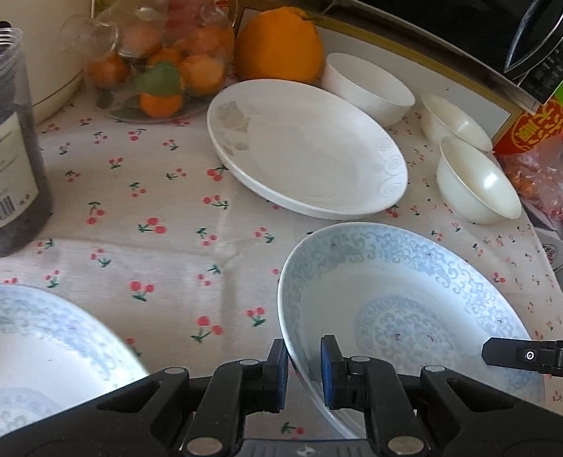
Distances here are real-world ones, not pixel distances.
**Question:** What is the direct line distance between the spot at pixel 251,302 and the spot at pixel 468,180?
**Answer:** 30.4 cm

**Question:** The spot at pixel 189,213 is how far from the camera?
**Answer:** 21.8 cm

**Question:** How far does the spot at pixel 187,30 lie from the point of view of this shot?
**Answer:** 23.9 cm

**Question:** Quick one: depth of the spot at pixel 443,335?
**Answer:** 19.2 cm

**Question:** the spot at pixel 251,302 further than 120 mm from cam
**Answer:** yes

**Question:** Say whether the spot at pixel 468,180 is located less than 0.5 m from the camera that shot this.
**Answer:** yes

